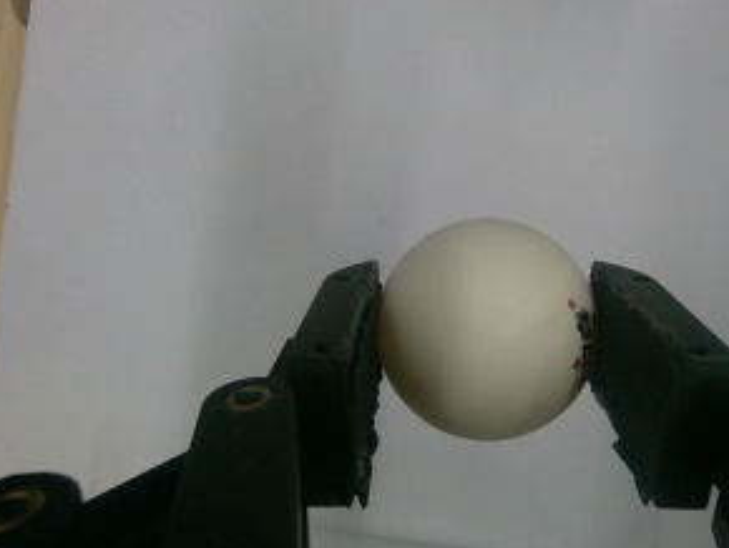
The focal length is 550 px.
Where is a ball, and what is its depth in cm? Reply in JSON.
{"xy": [483, 330], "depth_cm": 7.8}
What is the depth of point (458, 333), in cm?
7.8
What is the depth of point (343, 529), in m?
0.311
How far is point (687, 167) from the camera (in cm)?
29.4
